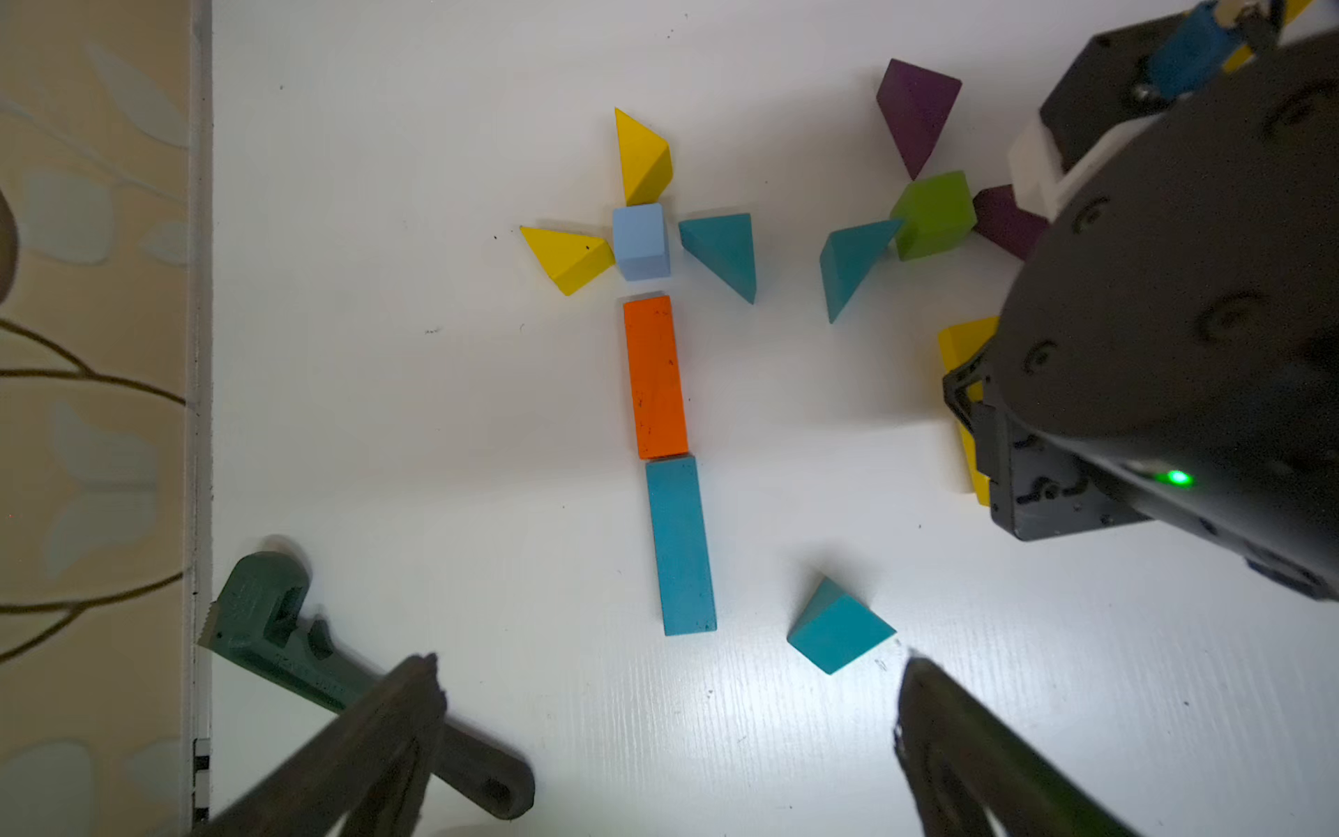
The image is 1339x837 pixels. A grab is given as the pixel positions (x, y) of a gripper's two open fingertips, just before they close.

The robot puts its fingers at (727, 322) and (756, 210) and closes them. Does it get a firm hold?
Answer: Yes

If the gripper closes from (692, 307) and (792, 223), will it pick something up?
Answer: Yes

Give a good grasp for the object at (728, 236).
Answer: [[704, 286], [759, 220]]

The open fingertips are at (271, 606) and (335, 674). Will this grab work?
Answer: No

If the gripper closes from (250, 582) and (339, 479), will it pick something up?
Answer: No

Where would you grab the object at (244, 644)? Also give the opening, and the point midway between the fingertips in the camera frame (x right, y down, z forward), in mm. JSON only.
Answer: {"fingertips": [[258, 681], [311, 540]], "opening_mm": 86, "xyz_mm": [-241, 114, 294]}

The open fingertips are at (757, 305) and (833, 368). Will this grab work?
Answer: No

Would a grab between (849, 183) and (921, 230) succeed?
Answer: No

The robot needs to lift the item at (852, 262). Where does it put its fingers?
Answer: [[807, 243], [878, 292]]

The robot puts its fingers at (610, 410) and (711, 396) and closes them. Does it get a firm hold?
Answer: Yes

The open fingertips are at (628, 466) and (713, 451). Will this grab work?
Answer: Yes

